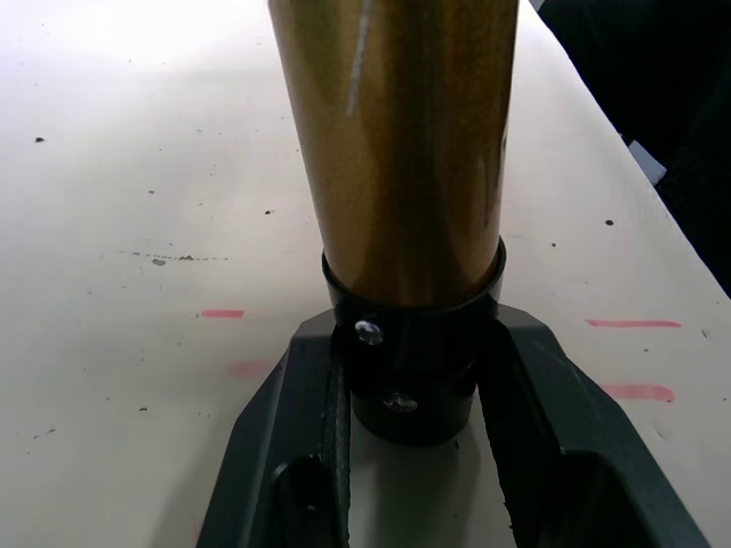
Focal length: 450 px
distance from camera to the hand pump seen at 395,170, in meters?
0.057 m
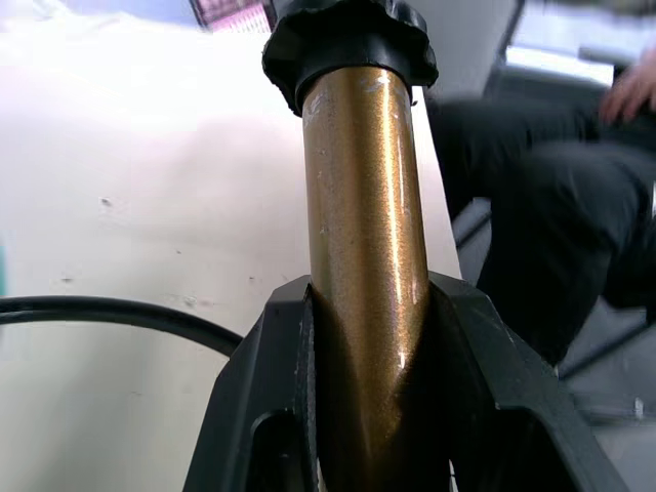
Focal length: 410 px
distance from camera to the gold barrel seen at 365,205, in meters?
0.076 m
